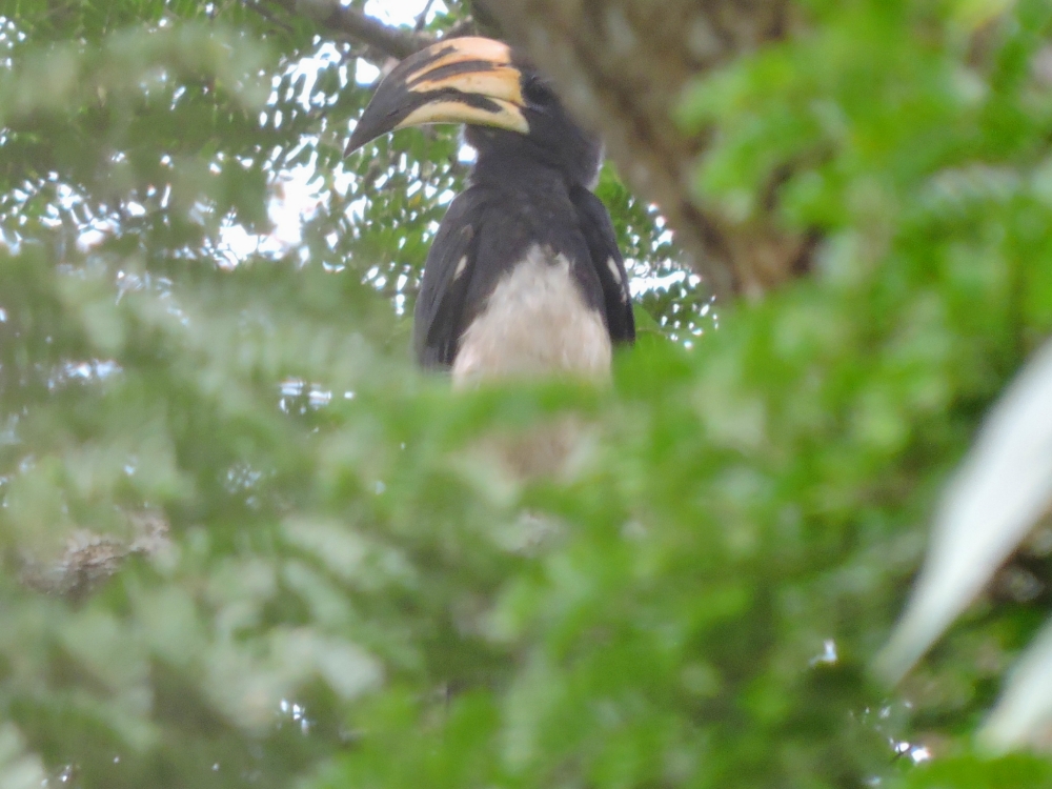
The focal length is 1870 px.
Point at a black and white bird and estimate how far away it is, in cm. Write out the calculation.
Position in the image: (508, 223)
Endpoints: (458, 40), (552, 371)
Size in pixels = sqrt((552 - 458)^2 + (371 - 40)^2) = 344 px
Actual size ≈ 28.0 cm
Distance = focal length * actual size / size in pixels = 1870 * 28.0 / 344 = 152.2 cm
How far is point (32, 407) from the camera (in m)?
1.058
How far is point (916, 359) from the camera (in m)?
0.684
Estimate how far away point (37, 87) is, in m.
1.101
